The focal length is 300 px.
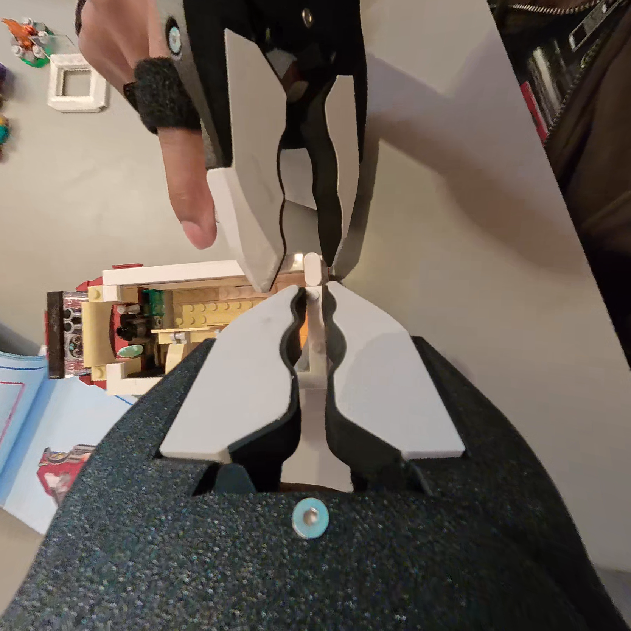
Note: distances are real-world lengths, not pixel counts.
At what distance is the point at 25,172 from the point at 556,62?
1.255 feet

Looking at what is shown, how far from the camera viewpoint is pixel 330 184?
156mm

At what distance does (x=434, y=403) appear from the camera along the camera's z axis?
0.074 meters

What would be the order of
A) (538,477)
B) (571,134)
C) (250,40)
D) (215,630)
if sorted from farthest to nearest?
1. (571,134)
2. (250,40)
3. (538,477)
4. (215,630)

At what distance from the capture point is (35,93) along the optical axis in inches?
9.27

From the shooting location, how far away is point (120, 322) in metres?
0.165

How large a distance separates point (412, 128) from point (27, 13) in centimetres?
31.6

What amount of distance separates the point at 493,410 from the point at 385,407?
26 mm

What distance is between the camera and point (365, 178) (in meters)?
0.206

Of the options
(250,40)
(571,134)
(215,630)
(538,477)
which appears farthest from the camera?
(571,134)

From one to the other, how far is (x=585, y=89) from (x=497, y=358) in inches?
6.17

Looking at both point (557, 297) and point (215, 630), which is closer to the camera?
point (215, 630)

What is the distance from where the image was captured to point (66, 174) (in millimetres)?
233

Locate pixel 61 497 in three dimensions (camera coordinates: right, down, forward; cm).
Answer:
(-19.1, 13.6, 23.0)

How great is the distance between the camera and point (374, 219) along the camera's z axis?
205 millimetres

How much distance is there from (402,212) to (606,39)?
0.399 ft

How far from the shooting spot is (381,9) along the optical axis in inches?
7.97

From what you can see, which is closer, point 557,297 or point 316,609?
point 316,609

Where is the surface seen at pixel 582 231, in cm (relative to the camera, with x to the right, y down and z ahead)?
(17.2, -5.4, 19.6)

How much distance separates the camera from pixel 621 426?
188mm

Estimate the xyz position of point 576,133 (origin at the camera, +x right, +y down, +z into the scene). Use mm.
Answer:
(155, -108, 180)

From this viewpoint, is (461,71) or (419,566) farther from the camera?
(461,71)
